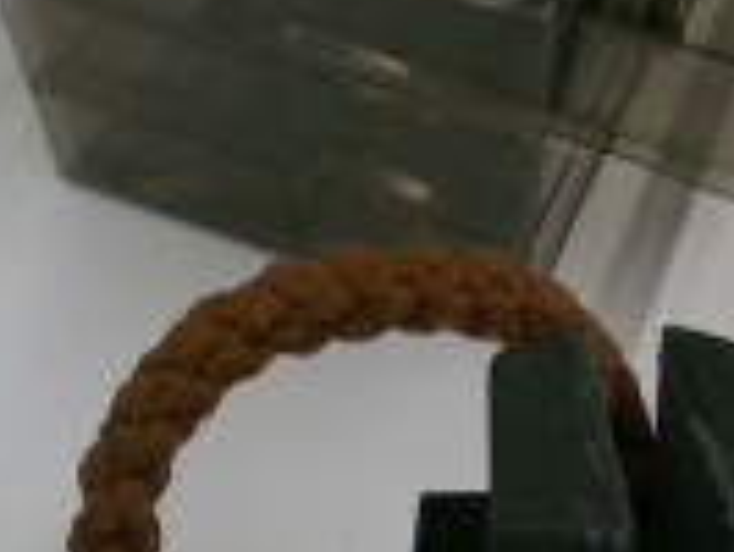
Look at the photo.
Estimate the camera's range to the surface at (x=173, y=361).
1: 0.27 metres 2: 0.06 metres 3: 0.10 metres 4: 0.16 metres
3: 0.10 metres
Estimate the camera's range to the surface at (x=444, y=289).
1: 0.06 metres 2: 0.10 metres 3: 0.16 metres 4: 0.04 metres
2: 0.10 metres
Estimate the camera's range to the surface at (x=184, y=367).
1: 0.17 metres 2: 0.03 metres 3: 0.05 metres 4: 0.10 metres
4: 0.10 metres
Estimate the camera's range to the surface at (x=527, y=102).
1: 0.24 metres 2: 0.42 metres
1: 0.24 metres
